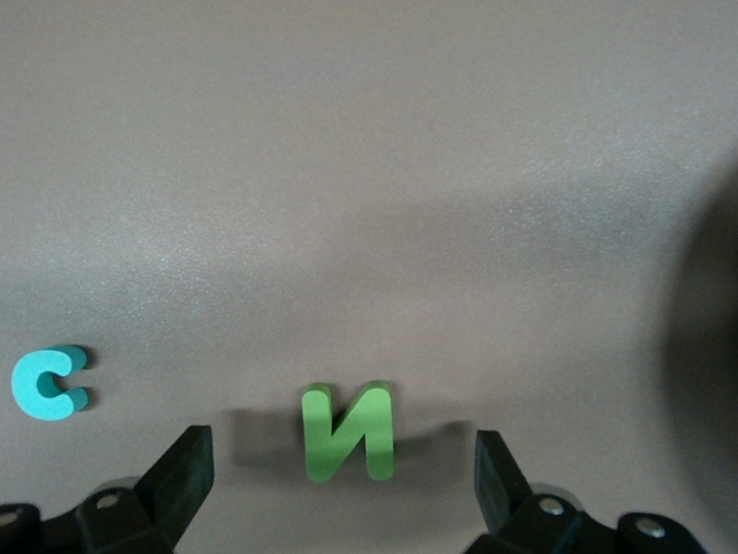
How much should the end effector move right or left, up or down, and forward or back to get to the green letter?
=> 0.9 cm right / 1.8 cm up / 1.6 cm back.
